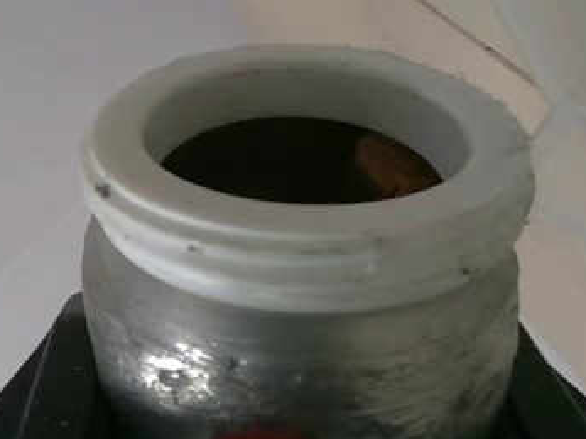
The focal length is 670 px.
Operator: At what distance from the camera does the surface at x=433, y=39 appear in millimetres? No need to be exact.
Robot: 284
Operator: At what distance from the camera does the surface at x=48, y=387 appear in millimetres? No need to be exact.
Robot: 65
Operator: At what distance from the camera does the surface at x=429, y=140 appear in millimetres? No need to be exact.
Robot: 69
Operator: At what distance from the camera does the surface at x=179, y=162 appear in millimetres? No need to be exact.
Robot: 68
